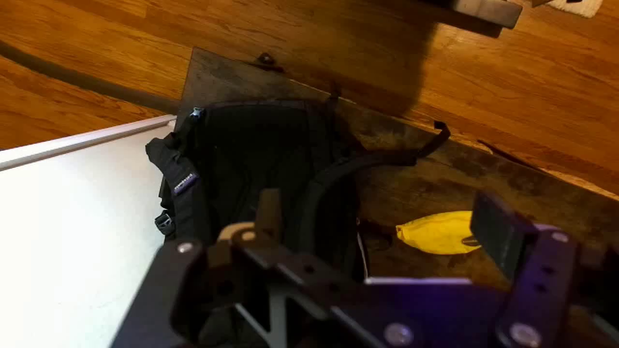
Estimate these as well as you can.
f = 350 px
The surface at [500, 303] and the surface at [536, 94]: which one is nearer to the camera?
the surface at [500, 303]
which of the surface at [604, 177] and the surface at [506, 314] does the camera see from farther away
the surface at [604, 177]
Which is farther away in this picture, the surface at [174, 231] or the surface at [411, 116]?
the surface at [411, 116]
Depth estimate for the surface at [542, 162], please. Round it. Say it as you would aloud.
one hundred forty-five centimetres
